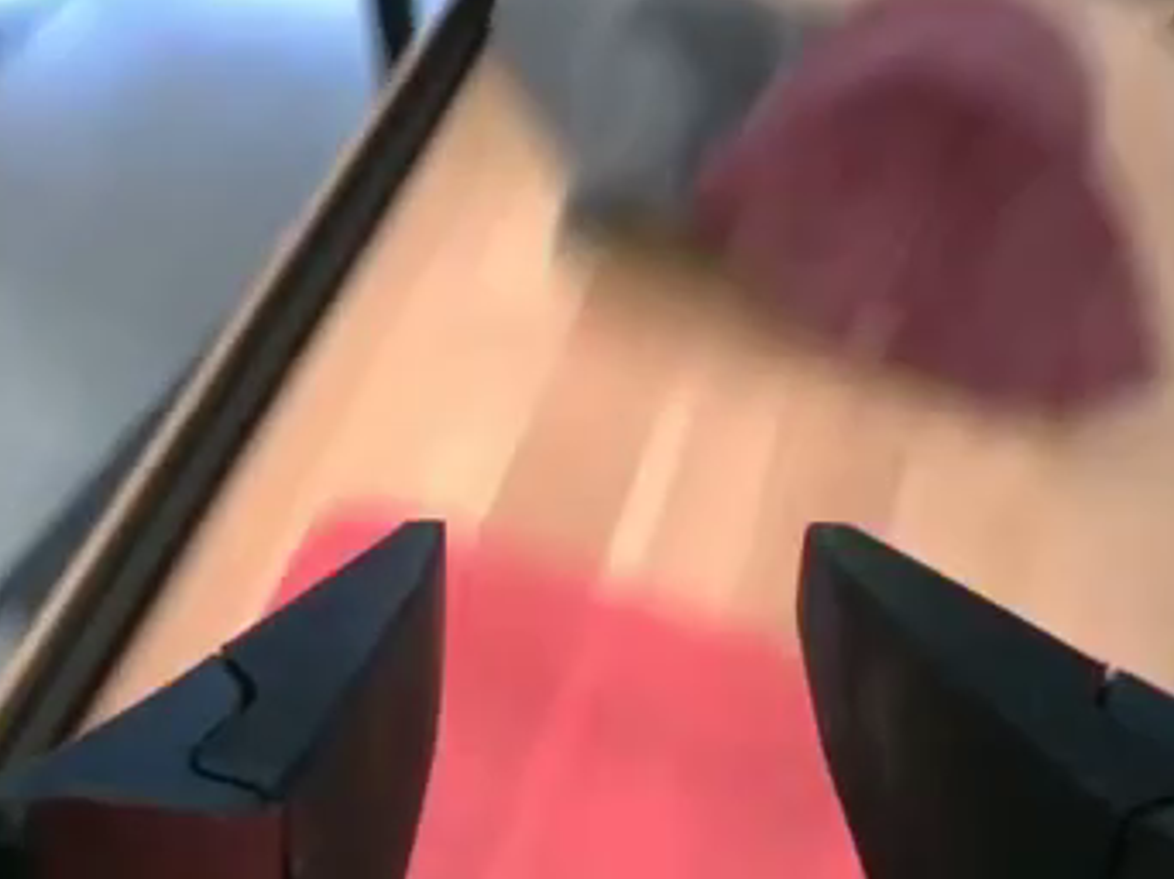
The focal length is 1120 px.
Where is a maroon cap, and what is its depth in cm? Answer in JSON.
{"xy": [901, 204], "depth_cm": 43.0}
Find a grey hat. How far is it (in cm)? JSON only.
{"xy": [643, 42], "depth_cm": 48.6}
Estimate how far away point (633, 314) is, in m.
0.464
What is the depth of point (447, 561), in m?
0.398
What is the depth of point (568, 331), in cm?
46.0
